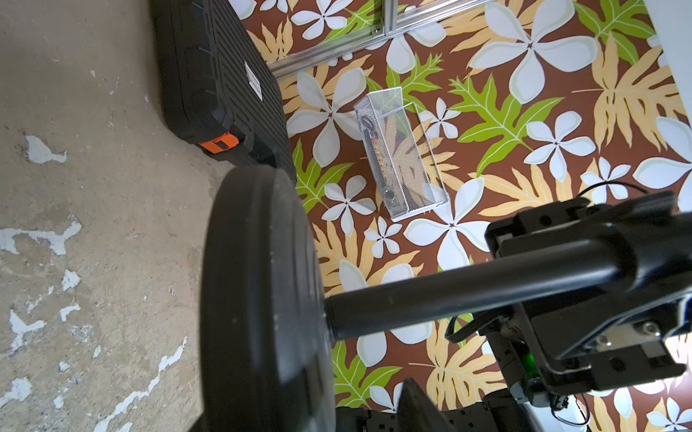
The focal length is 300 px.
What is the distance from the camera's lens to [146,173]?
0.333m

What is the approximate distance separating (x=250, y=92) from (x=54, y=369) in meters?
0.450

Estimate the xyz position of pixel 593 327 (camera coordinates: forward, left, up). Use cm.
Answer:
(15.5, -12.0, -5.1)

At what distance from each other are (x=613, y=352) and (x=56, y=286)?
14.57 inches

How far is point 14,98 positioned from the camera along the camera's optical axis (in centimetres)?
21.3

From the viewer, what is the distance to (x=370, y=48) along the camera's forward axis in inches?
32.81

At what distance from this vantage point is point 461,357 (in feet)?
2.470

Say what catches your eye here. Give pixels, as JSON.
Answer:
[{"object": "black pole", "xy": [456, 295]}]

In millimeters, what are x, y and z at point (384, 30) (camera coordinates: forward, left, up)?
(798, -95, 446)

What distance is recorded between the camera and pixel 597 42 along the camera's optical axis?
755 mm

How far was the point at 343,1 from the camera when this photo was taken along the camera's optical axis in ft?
2.291

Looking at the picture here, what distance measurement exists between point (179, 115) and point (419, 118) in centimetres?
59.1

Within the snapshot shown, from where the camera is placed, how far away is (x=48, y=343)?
0.197m

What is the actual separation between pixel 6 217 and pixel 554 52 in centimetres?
99.6

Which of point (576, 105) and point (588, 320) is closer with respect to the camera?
point (588, 320)

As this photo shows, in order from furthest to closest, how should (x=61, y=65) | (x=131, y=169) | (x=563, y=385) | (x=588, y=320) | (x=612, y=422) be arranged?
1. (x=612, y=422)
2. (x=131, y=169)
3. (x=61, y=65)
4. (x=563, y=385)
5. (x=588, y=320)

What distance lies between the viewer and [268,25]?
2.296ft

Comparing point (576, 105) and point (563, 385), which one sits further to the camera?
point (576, 105)
